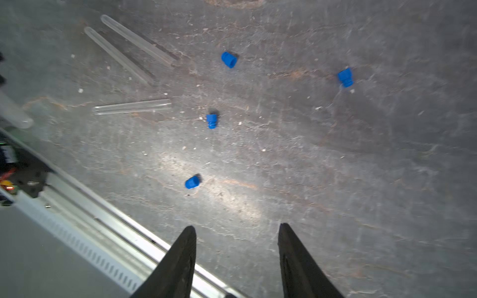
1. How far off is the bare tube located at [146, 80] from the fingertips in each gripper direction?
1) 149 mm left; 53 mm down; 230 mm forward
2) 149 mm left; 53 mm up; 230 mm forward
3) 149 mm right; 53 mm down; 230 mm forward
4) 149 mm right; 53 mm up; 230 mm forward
2)
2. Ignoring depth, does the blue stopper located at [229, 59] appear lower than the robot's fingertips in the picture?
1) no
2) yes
1)
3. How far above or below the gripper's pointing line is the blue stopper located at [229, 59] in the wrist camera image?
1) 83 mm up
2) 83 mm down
1)
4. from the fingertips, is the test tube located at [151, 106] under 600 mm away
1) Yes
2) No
1)
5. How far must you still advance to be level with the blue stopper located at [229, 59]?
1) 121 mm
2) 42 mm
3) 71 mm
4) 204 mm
4)
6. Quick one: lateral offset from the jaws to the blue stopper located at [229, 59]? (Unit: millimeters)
10 mm left
